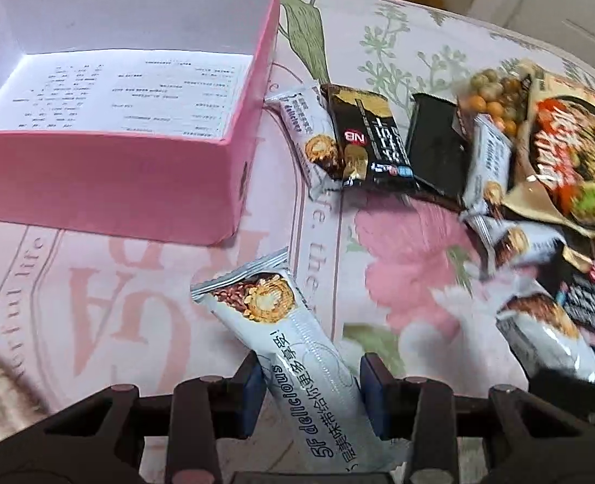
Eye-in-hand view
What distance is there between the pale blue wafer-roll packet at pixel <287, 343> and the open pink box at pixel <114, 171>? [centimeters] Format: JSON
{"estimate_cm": 13.2}
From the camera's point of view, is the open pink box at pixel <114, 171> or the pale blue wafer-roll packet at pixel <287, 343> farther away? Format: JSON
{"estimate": "open pink box"}
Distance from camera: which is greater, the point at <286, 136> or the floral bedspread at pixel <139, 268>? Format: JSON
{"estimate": "point at <286, 136>"}
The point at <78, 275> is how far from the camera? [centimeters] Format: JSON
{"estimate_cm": 24.9}
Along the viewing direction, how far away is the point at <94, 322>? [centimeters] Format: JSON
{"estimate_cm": 23.5}
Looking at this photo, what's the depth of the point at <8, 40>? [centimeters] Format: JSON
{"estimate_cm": 30.9}
